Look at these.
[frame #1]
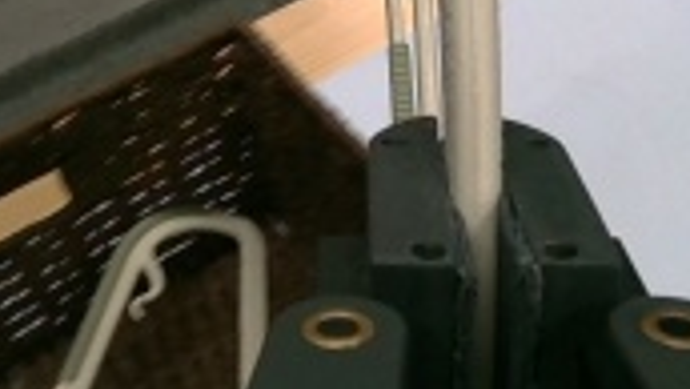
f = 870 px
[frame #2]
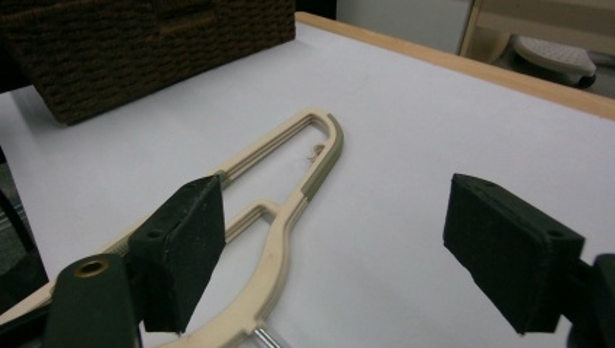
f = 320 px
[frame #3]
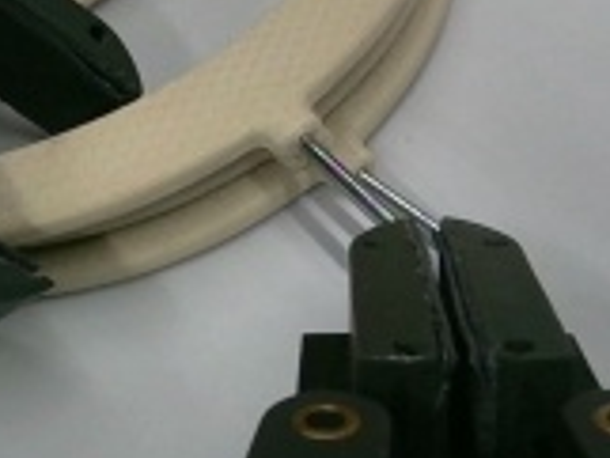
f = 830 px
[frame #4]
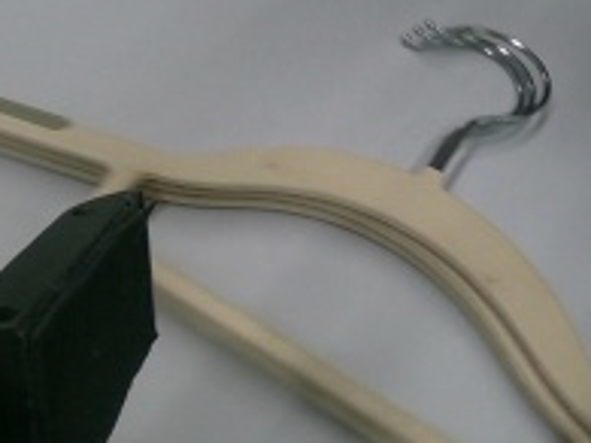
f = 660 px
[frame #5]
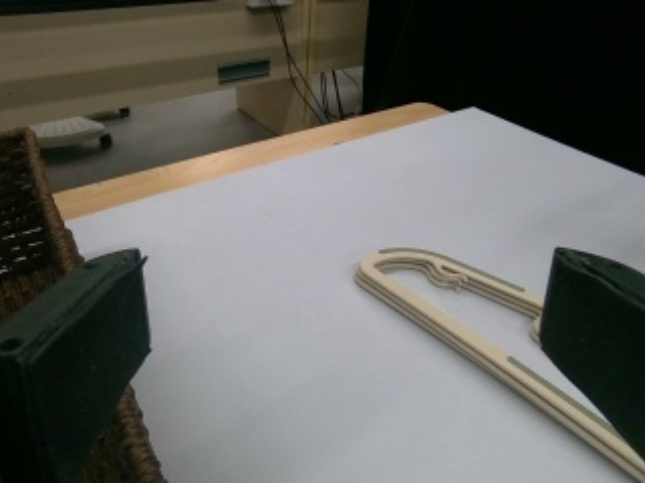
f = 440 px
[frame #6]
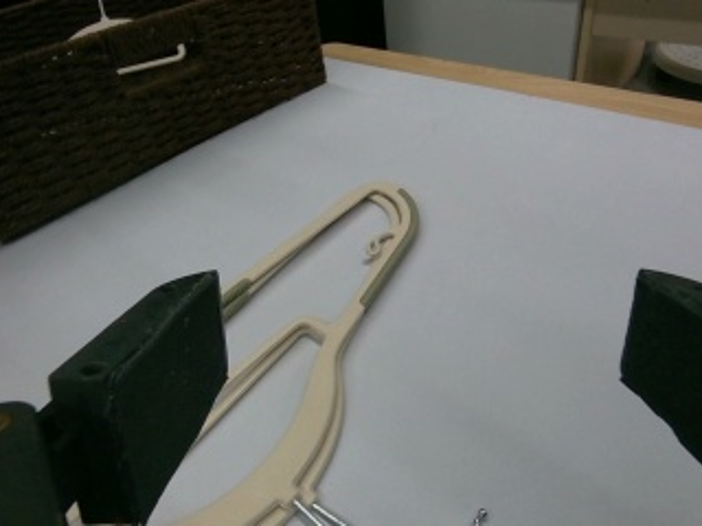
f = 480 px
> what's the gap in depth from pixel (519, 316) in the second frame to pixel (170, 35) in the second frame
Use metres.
0.33 m
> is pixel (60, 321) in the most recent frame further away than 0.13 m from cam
yes
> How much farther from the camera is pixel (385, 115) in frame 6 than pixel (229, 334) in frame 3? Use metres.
0.35 m
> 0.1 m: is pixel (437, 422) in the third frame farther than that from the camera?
no
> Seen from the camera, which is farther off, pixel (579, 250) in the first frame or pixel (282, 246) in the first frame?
pixel (282, 246) in the first frame
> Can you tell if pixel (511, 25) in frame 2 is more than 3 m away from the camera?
no
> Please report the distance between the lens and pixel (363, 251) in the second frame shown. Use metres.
0.24 m
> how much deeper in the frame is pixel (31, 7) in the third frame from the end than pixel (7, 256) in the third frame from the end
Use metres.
0.06 m
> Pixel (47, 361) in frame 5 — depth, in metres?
0.06 m
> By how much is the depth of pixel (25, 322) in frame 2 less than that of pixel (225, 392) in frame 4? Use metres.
0.12 m
